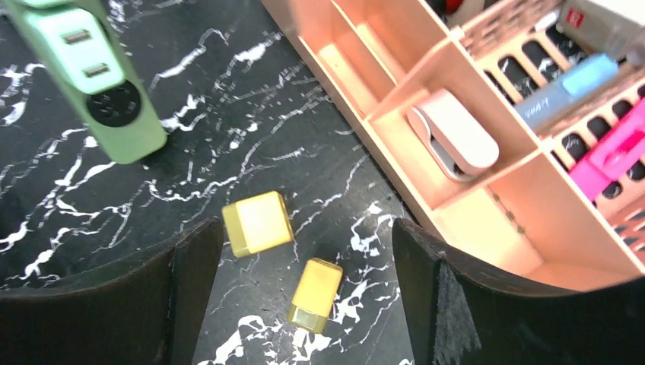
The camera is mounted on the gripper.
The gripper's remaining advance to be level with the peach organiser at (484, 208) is 66 millimetres.
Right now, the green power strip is 156 millimetres from the gripper tips.
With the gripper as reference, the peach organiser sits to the right.
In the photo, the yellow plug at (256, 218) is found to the left of the gripper.
